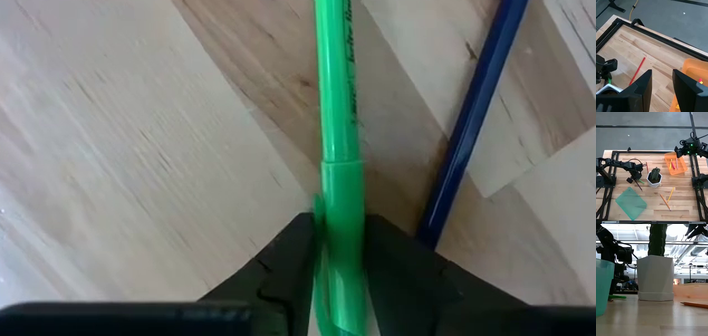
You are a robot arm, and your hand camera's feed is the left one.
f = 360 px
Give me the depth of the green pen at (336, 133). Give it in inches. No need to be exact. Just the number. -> 4
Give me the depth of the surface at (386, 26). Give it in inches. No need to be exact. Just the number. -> 4
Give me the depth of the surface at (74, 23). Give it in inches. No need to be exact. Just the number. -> 4
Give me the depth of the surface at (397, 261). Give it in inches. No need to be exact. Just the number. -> 3
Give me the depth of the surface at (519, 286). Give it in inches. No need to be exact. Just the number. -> 4
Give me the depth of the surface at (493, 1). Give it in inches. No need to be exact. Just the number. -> 4
